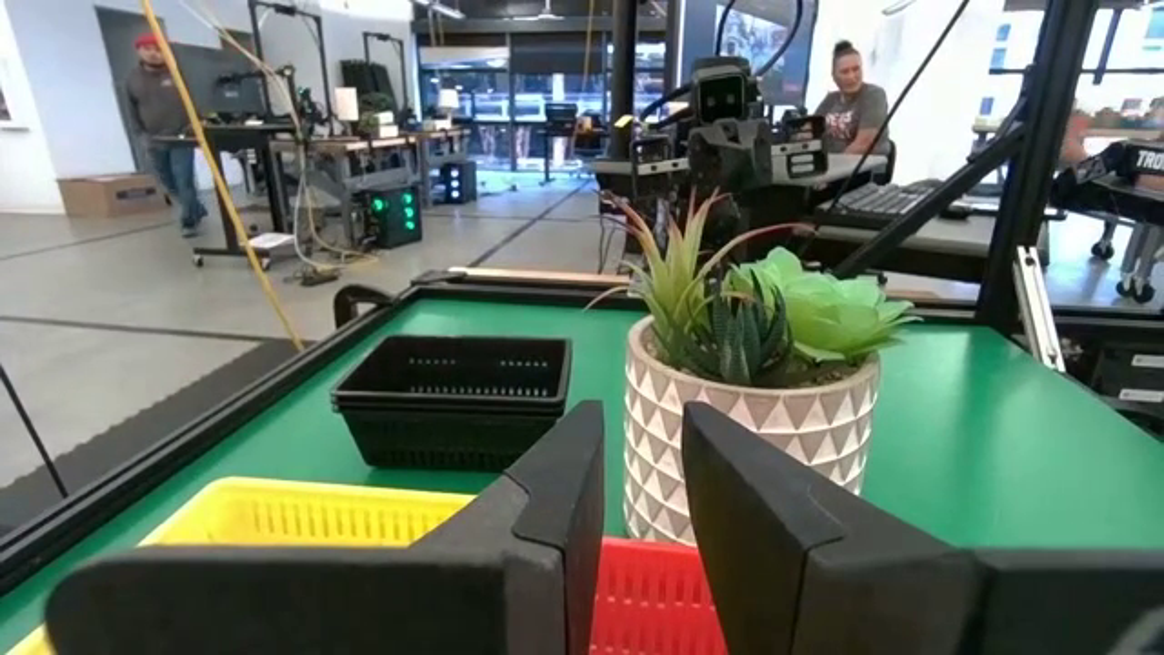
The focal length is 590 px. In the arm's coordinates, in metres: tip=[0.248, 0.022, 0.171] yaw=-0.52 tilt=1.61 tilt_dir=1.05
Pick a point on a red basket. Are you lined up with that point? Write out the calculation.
Red basket: at (637, 601)
Going straight down, the gripper lands: below the picture
Error right in the picture: about 0.012 m
Error up in the picture: about 0.100 m
Picture right, in the arm's axes = (cos(yaw), sin(yaw)) = (cos(-0.52), sin(-0.52)) = (0.868, -0.497)
Picture up, in the arm's axes = (-sin(yaw), cos(yaw)) = (0.497, 0.868)
Move = error right * picture right + error up * picture up = 0.012 * (0.868, -0.497) + 0.100 * (0.497, 0.868) = (0.060, 0.081) m
Target = tip + move = (0.248, 0.022) + (0.060, 0.081) = (0.308, 0.103) m
Distance to move = sqrt(0.060^2 + 0.081^2) = 0.101 m
Lined up (within 0.02 m)? 0.101 >= 0.02, so no
